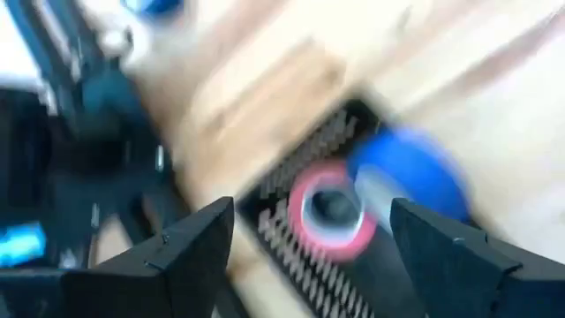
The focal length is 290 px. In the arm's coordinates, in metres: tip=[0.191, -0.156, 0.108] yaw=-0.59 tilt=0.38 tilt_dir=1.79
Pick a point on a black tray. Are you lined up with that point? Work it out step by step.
Black tray: at (305, 163)
Spot straight below the gripper: (336, 178)
Offset right in the image ≈ -0.024 m
Offset up in the image ≈ 0.008 m
Image right, in the arm's axes = (cos(yaw), sin(yaw)) = (cos(-0.59), sin(-0.59)) = (0.831, -0.556)
Image up, in the arm's axes = (-sin(yaw), cos(yaw)) = (0.556, 0.831)
Move = offset right * image right + offset up * image up = -0.024 * (0.831, -0.556) + 0.008 * (0.556, 0.831) = (-0.015, 0.020) m
New position = tip + move = (0.191, -0.156) + (-0.015, 0.020) = (0.176, -0.136) m
Length of the move = sqrt((-0.015)^2 + 0.020^2) = 0.025 m
Lined up (within 0.02 m)? 0.025 >= 0.02, so no
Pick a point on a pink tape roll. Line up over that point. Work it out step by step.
Pink tape roll: at (328, 212)
Spot straight below the gripper: (336, 178)
Offset right in the image ≈ -0.006 m
Offset up in the image ≈ -0.026 m
Image right, in the arm's axes = (cos(yaw), sin(yaw)) = (cos(-0.59), sin(-0.59)) = (0.831, -0.556)
Image up, in the arm's axes = (-sin(yaw), cos(yaw)) = (0.556, 0.831)
Move = offset right * image right + offset up * image up = -0.006 * (0.831, -0.556) + (-0.026) * (0.556, 0.831) = (-0.019, -0.018) m
New position = tip + move = (0.191, -0.156) + (-0.019, -0.018) = (0.172, -0.174) m
Length of the move = sqrt((-0.019)^2 + (-0.018)^2) = 0.026 m
Lined up to begin with (within 0.02 m)? 0.026 >= 0.02, so no
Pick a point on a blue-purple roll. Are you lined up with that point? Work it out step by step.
Blue-purple roll: at (410, 172)
Spot straight below the gripper: (336, 178)
Offset right in the image ≈ 0.041 m
Offset up in the image ≈ 0.011 m
Image right, in the arm's axes = (cos(yaw), sin(yaw)) = (cos(-0.59), sin(-0.59)) = (0.831, -0.556)
Image up, in the arm's axes = (-sin(yaw), cos(yaw)) = (0.556, 0.831)
Move = offset right * image right + offset up * image up = 0.041 * (0.831, -0.556) + 0.011 * (0.556, 0.831) = (0.040, -0.014) m
New position = tip + move = (0.191, -0.156) + (0.040, -0.014) = (0.231, -0.170) m
Length of the move = sqrt(0.040^2 + (-0.014)^2) = 0.042 m
Lined up (within 0.02 m)? 0.042 >= 0.02, so no
